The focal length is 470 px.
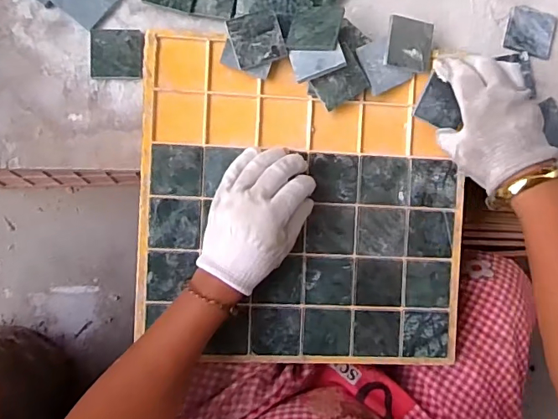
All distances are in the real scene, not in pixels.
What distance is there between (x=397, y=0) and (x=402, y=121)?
0.446 ft

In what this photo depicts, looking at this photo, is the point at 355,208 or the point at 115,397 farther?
the point at 355,208

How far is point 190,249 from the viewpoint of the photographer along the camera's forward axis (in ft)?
1.520

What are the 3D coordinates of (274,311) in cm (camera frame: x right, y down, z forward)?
(-0.5, 10.2, 47.1)

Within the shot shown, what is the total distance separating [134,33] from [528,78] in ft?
1.345

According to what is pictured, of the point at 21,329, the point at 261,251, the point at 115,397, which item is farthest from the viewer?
the point at 21,329

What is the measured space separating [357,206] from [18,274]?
70.0cm

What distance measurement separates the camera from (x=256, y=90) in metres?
0.471

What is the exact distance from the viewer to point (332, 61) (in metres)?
0.440

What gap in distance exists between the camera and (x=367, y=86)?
462 mm

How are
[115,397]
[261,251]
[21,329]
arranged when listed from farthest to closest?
[21,329]
[261,251]
[115,397]

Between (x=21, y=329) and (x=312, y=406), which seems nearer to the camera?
(x=312, y=406)

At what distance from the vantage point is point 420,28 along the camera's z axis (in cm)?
46.7

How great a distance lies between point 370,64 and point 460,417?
1.232 feet

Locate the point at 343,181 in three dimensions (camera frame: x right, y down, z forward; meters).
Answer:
(0.066, -0.028, 0.474)

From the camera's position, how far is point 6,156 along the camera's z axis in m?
0.451

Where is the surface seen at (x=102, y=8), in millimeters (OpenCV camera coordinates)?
(-177, -202, 472)

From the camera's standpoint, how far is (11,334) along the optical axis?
78.1 cm

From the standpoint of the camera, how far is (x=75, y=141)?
18.22 inches

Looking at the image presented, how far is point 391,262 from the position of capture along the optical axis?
0.477 m

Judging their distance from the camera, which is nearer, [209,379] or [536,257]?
[536,257]

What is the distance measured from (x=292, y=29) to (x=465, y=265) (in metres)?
0.351

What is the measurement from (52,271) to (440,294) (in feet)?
2.366
